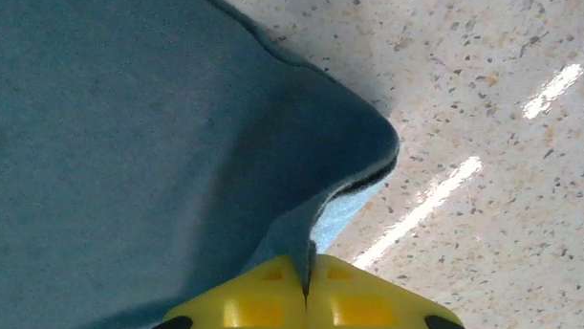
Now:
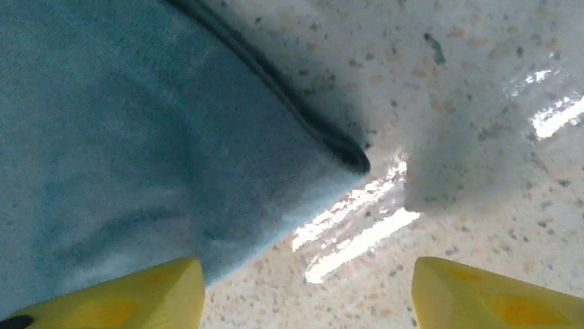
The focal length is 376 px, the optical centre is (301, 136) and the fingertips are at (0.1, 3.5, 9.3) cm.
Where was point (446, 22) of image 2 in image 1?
out of view
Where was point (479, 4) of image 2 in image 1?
out of view
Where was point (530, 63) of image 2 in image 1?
out of view
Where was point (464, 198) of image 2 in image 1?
[397, 95]
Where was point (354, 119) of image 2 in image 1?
[313, 51]
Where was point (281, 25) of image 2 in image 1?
out of view
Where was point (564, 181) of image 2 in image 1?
[457, 70]
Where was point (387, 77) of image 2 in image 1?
[327, 19]
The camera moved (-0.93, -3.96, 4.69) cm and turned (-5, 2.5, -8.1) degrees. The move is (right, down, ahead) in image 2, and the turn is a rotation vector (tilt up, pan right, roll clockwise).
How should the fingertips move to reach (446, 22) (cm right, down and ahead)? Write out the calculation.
Match in image 1: out of view, so can't triangulate
Estimated depth ≈ 7.8 cm
Right of the camera = (x − centre x) × depth / focal length = (446 − 301) × 7.8 / 376 = 3.0 cm
Down from the camera = (y − centre y) × depth / focal length = (22 − 136) × 7.8 / 376 = -2.4 cm
From the fingertips = (right, down, depth) − fingertips = (3.0, -2.4, 7.8) − (0.1, 3.5, 9.3) = (2.9, -5.9, -1.5) cm
Would closing now pinch that exact spot? no
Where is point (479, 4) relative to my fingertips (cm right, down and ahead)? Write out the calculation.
Match in image 1: out of view, so can't triangulate
Estimated depth ≈ 7.6 cm
Right of the camera = (x − centre x) × depth / focal length = (479 − 301) × 7.6 / 376 = 3.6 cm
Down from the camera = (y − centre y) × depth / focal length = (4 − 136) × 7.6 / 376 = -2.7 cm
From the fingertips = (right, down, depth) − fingertips = (3.6, -2.7, 7.6) − (0.1, 3.5, 9.3) = (3.5, -6.2, -1.7) cm
Would closing now pinch that exact spot? no
